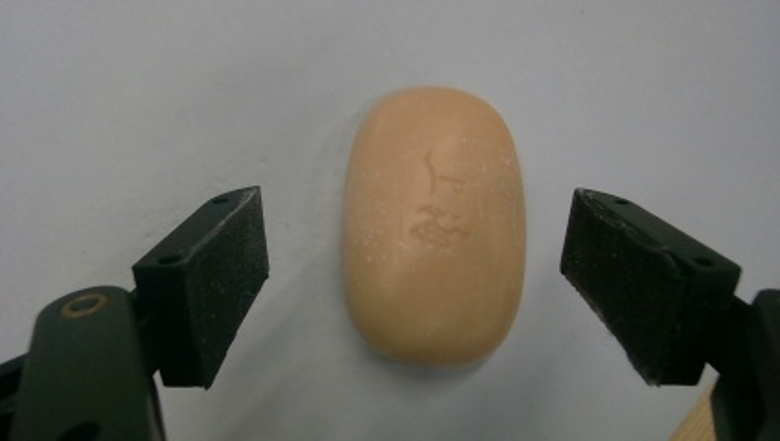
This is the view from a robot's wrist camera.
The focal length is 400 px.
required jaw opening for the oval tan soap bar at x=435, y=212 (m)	0.056
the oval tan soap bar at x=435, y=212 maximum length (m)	0.091
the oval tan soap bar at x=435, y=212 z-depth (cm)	11.9
